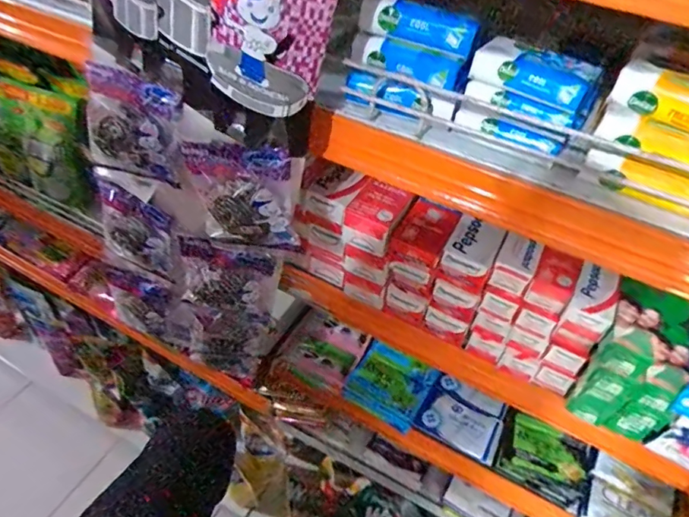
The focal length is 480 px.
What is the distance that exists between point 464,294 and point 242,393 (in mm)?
521

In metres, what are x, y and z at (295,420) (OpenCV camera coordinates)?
(-0.079, 0.264, 0.774)

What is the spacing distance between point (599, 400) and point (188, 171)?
39.4 cm

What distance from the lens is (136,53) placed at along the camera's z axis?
39.0 centimetres

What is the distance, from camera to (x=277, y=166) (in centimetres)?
36.2

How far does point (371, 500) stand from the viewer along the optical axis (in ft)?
2.704

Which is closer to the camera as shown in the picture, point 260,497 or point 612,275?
point 612,275

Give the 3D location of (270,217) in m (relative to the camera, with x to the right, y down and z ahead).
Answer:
(-0.059, -0.032, 0.378)

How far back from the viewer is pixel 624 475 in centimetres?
58.2

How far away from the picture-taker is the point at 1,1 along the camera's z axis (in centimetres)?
57.0

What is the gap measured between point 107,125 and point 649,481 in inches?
27.47

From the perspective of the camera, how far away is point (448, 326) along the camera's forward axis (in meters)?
0.471

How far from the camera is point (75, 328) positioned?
1.137 meters

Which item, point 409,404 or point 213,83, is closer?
point 213,83

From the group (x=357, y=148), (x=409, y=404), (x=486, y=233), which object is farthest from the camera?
(x=409, y=404)

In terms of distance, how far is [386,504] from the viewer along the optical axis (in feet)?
2.726

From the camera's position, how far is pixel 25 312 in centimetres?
132.4

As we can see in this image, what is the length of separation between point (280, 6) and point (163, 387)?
0.918 m

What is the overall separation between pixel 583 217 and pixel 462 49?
14.9 centimetres

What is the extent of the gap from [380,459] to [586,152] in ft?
1.869

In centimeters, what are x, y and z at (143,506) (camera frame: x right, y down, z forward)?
(-25.7, 31.7, 60.4)

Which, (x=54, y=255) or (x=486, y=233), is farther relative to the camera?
(x=54, y=255)

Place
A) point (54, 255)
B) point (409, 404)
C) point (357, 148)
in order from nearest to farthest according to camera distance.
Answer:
point (357, 148) → point (409, 404) → point (54, 255)
